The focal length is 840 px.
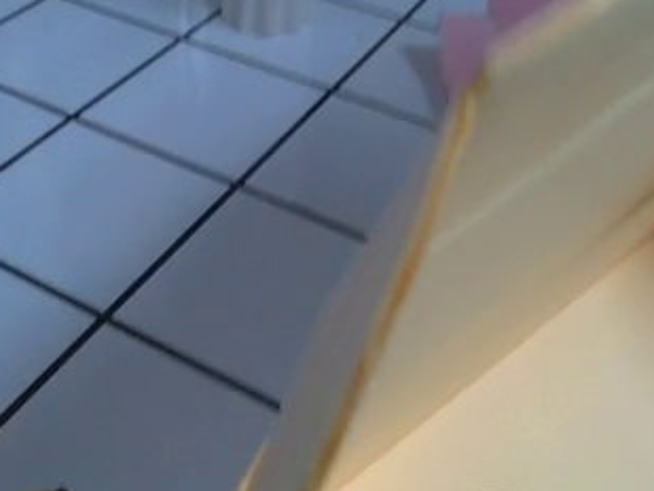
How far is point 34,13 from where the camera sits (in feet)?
1.629

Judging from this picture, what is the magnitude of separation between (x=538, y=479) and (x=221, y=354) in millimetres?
145

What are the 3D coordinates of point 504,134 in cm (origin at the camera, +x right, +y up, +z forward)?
(1.6, 1.0, 7.8)

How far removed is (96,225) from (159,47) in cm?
15.8

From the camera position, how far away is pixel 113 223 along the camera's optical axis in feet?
1.199

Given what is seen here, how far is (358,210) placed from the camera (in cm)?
38.8

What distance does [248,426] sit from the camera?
0.969ft

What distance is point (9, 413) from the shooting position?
11.37 inches

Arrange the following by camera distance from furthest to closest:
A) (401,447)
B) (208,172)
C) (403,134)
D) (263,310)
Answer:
1. (403,134)
2. (208,172)
3. (263,310)
4. (401,447)

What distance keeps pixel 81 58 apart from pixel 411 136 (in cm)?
19.1

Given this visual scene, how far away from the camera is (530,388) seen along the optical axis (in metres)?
0.216

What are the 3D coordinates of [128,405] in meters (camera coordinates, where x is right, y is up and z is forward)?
(-0.071, -0.057, 0.296)

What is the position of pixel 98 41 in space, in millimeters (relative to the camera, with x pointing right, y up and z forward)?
(-134, 120, 478)

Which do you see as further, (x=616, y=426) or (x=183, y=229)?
(x=183, y=229)

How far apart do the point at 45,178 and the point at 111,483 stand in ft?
0.547

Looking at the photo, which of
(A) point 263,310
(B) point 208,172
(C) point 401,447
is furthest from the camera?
(B) point 208,172

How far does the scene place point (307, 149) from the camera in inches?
16.52

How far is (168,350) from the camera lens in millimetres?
317

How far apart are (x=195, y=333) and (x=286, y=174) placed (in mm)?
109

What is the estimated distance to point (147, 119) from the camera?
0.425 metres

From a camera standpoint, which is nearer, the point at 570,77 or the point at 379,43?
the point at 570,77

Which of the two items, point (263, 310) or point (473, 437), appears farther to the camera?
point (263, 310)

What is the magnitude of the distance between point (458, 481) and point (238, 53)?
337mm
